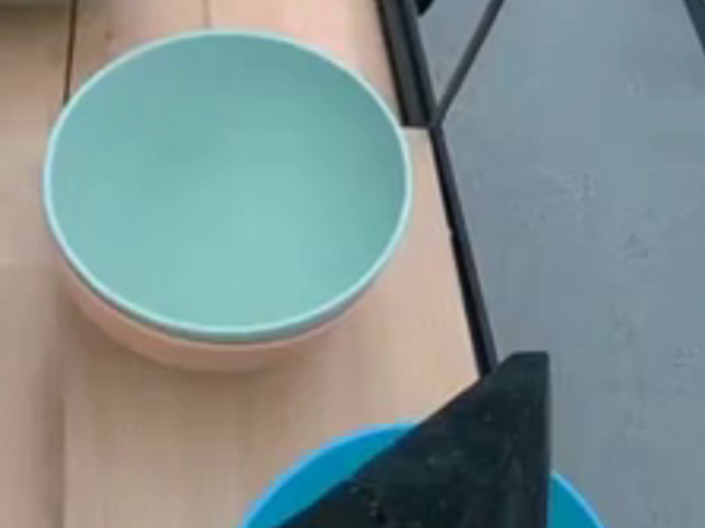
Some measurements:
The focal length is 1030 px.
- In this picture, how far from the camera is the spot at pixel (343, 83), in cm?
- 49.0 cm
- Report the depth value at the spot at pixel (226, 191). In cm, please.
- 50.8 cm
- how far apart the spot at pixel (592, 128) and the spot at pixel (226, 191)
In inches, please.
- 61.6 in
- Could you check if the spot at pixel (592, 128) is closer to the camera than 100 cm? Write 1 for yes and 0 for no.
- 0
